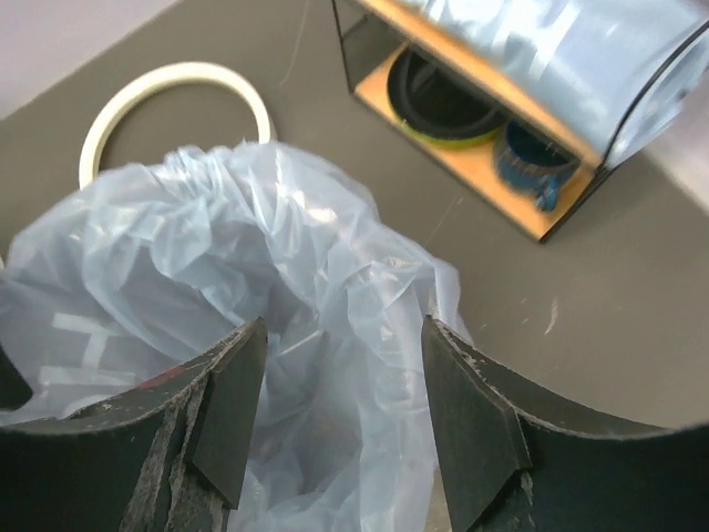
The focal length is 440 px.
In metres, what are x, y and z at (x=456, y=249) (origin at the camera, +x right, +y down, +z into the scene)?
(0.113, -0.022, 0.477)

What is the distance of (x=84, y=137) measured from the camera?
0.59 metres

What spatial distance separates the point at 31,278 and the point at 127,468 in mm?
230

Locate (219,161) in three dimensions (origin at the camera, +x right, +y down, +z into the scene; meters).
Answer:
(-0.069, -0.056, 0.223)

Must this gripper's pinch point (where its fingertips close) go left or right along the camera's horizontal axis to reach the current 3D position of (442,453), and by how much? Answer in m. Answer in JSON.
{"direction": "right", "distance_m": 0.028}

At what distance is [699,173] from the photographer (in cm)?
46.2

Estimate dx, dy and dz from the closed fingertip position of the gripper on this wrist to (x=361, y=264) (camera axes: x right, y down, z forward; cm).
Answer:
(0.7, -2.3, 5.8)

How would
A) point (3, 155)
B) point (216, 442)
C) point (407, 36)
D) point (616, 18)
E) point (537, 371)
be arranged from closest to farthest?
1. point (216, 442)
2. point (616, 18)
3. point (407, 36)
4. point (537, 371)
5. point (3, 155)

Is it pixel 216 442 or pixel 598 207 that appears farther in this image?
pixel 598 207

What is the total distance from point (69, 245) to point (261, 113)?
355 mm

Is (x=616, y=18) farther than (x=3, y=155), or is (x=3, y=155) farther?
(x=3, y=155)

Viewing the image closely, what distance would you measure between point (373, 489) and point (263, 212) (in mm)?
140

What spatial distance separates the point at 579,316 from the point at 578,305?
1.2 cm

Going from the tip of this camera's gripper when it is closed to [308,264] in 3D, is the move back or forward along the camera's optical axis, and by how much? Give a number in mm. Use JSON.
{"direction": "forward", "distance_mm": 78}

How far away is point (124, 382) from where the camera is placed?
278 millimetres

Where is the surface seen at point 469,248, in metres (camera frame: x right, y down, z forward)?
(0.126, -0.023, 0.476)

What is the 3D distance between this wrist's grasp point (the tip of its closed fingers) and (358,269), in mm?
63

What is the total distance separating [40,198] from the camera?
0.58m

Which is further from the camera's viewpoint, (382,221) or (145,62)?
(145,62)

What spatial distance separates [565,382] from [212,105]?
1.762 ft

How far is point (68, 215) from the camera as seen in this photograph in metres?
0.22

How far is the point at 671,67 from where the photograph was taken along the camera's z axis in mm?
274

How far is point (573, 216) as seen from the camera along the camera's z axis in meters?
0.47

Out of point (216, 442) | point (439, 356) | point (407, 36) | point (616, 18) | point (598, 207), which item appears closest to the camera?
point (216, 442)

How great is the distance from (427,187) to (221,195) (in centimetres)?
32.5

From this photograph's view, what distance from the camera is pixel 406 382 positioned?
19.4cm

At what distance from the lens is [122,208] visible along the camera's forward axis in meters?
0.22
